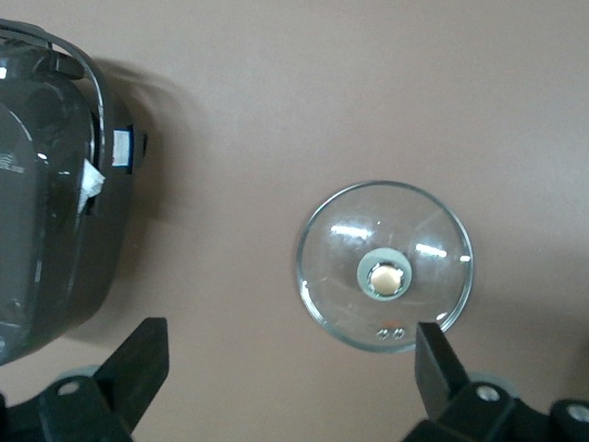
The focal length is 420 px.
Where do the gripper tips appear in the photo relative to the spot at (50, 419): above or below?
above
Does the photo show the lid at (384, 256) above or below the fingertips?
above
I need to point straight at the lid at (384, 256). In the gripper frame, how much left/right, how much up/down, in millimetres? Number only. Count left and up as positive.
(-95, -63)
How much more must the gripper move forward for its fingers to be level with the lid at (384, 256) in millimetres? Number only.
379
